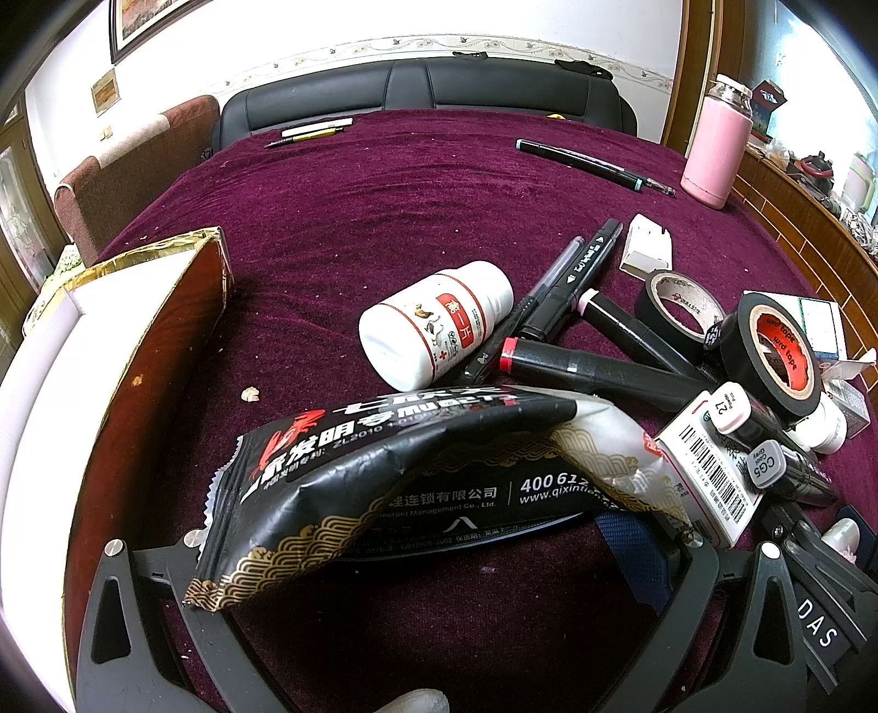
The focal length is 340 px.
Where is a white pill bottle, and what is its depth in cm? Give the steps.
Pixel: (439, 324)
Endpoints: (417, 282), (461, 360)
Size in pixels = sqrt((461 - 417)**2 + (360 - 282)**2) = 90 px
Physical size ~ 3.2 cm
Depth = focal length * physical size / size in pixels = 340 * 3.2 / 90 = 12.1 cm
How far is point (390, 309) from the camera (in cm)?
10.9
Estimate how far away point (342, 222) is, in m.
0.210
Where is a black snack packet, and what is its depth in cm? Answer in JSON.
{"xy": [395, 483], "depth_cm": 6.6}
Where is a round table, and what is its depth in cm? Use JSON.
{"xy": [417, 181], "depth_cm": 25.0}
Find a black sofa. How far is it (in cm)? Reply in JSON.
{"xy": [428, 88], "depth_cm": 94.4}
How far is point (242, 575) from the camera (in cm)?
5.0
